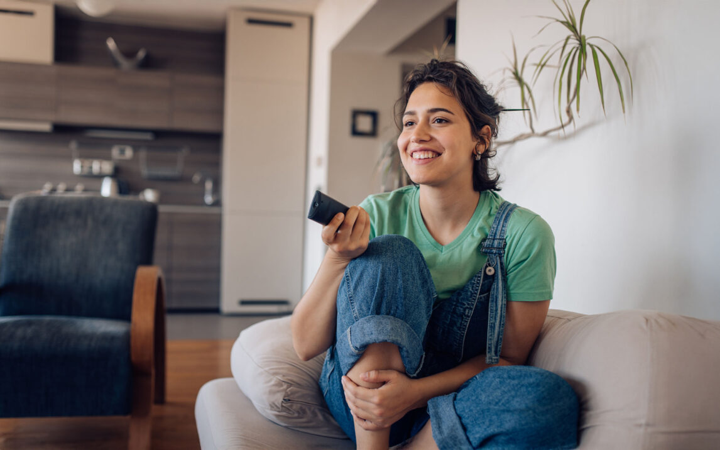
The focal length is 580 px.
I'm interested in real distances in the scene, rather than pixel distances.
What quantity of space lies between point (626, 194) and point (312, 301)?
975mm

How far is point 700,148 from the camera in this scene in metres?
1.41

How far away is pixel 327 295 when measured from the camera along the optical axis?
51.4 inches

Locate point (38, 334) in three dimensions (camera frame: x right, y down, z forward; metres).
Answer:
(-1.06, 0.36, 1.91)

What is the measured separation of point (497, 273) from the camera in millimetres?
1302

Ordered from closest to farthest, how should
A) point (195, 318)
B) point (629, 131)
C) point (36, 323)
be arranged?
1. point (629, 131)
2. point (36, 323)
3. point (195, 318)

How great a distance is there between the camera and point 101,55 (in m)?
5.41

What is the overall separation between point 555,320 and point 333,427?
0.62 metres

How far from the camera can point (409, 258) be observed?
1203mm

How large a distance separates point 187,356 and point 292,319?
2.35 m

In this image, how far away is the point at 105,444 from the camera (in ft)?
7.05

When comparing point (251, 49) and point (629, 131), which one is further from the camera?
point (251, 49)

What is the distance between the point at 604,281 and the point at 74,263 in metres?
2.01

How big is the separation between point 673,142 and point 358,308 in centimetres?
95

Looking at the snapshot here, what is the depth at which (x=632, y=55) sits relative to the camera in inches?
65.4

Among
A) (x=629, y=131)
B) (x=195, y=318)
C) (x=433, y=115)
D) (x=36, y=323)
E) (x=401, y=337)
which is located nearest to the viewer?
(x=401, y=337)

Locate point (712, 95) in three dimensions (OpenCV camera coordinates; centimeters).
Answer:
(84, -31, 138)

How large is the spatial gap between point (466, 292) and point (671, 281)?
1.95ft

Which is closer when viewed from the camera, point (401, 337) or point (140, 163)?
point (401, 337)

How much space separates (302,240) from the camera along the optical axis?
5.27 m

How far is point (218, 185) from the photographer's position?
5.65 metres

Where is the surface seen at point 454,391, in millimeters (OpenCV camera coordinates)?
(208, 366, 1279)

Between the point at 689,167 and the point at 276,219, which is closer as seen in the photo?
the point at 689,167
